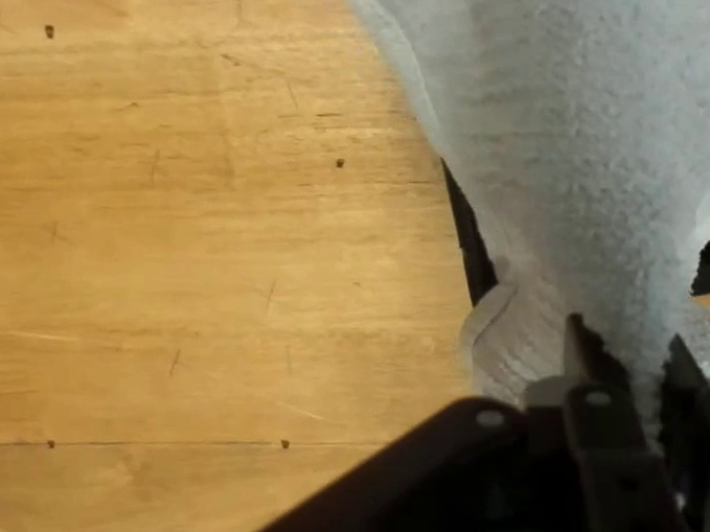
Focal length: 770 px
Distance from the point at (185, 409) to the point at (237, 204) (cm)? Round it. 13 centimeters.
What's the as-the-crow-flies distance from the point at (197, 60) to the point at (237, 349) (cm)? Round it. 15 centimeters.
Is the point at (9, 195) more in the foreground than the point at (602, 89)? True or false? False.
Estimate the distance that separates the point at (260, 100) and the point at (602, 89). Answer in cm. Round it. 25 centimeters.
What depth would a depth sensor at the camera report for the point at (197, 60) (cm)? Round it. 38 centimeters.
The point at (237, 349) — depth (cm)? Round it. 43 centimeters.
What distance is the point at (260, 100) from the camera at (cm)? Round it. 38 centimeters.
